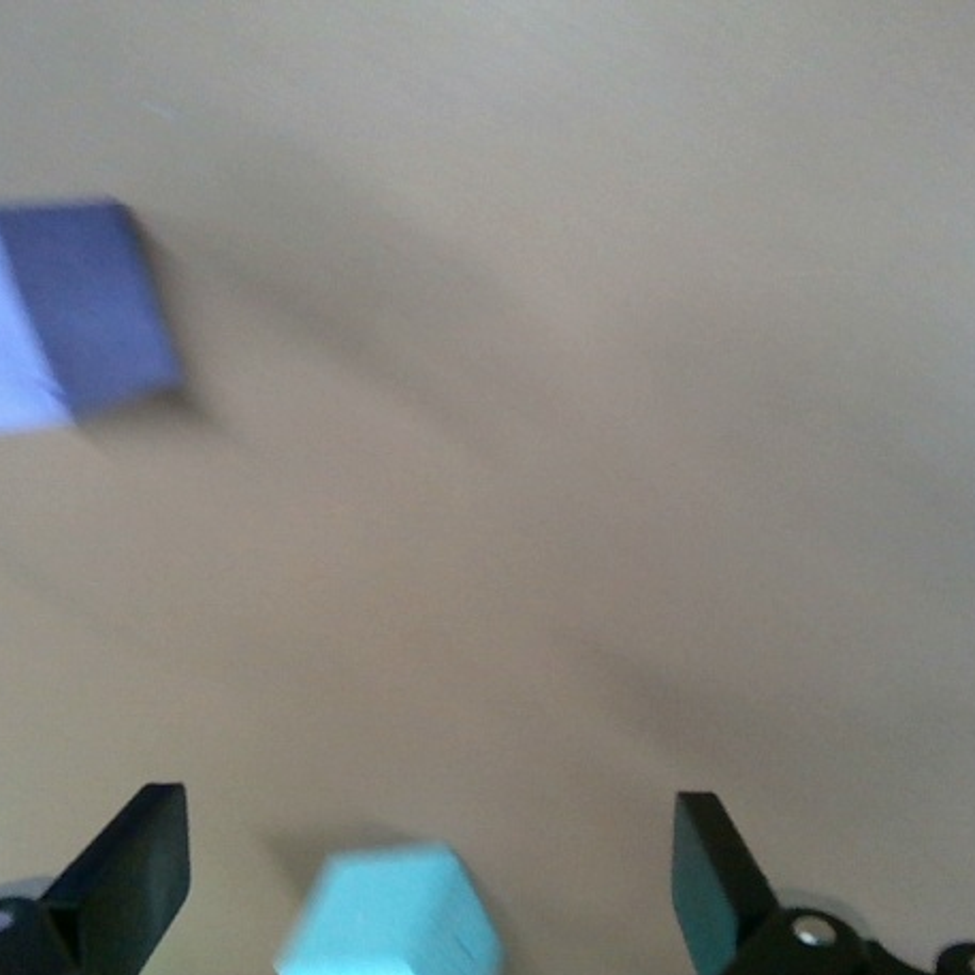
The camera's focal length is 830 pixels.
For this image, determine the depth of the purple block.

24 centimeters

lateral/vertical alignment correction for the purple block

left by 13 centimeters; up by 11 centimeters

